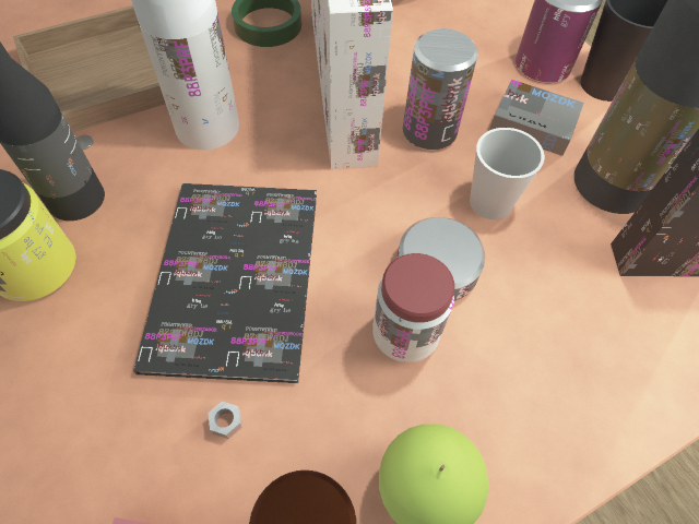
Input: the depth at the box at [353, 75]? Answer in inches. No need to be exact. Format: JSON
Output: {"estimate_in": 21}
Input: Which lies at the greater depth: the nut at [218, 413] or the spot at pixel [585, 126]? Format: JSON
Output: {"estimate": "spot at pixel [585, 126]"}
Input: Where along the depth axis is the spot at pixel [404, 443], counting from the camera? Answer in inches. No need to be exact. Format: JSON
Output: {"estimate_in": 17}
